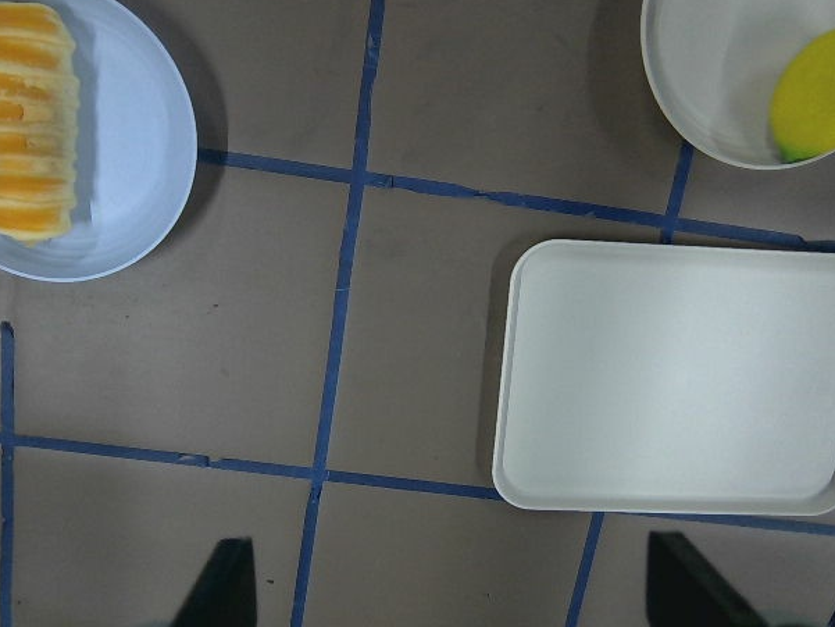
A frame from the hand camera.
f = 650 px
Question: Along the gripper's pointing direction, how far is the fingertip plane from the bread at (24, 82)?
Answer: approx. 26.6 centimeters

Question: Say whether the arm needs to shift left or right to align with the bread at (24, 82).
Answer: left

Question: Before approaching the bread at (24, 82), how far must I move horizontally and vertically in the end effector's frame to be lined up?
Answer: 24.9 centimeters left, 17.6 centimeters up

